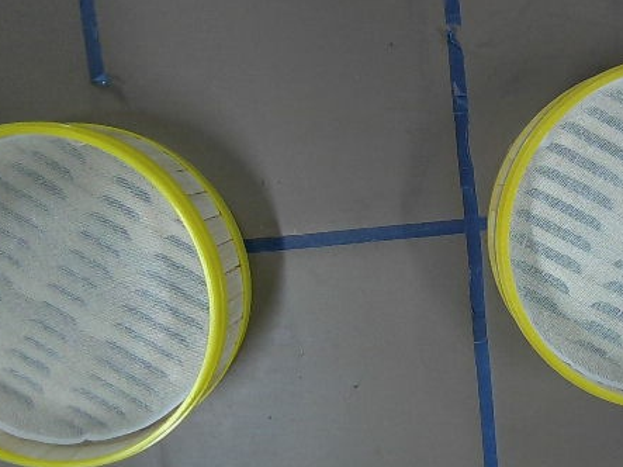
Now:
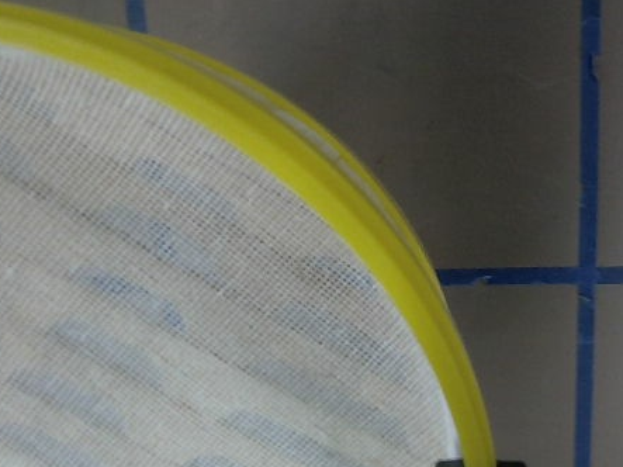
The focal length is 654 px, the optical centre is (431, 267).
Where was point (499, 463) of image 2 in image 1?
on the gripper
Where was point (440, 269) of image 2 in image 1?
out of view
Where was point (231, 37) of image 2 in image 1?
[525, 20]
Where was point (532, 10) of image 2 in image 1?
out of view
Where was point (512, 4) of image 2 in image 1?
out of view
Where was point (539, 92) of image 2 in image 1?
out of view
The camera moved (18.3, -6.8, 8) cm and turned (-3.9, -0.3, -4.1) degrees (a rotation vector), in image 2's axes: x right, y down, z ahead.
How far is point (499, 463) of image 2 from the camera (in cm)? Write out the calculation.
Same point in image 1: it moves with the camera, so can't triangulate
Depth by eye ≈ 15.2 cm
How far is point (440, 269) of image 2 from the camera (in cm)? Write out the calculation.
Same point in image 1: out of view, so can't triangulate
Depth by eye ≈ 36.7 cm
